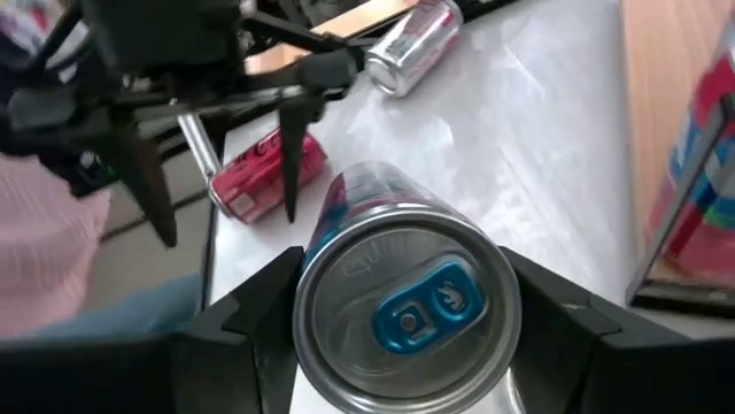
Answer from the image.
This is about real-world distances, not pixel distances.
- Distance, the spot at column 432, row 75 to the spot at column 386, row 217?
- 417mm
- How much distance separates the camera from the spot at column 93, row 282?
- 1746mm
- Quick one: depth of the spot at column 329, row 29?
- 614mm
- Tell me whether the spot at column 432, row 75 is closer to the camera than the spot at column 554, row 186. Return a boolean.
- False
